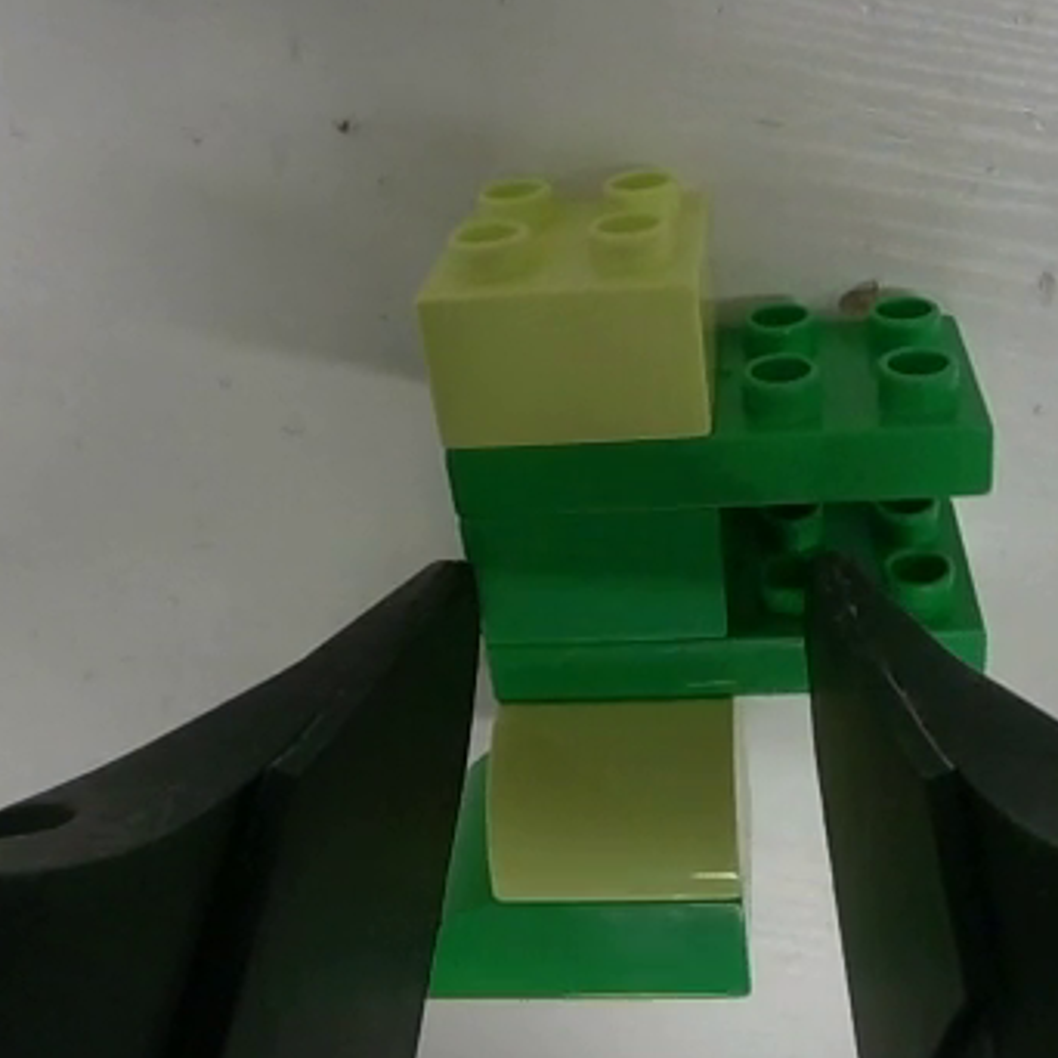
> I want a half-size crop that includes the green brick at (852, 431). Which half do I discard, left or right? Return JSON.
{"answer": "left"}
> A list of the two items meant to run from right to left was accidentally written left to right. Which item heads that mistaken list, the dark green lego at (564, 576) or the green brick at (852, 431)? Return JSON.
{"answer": "the dark green lego"}
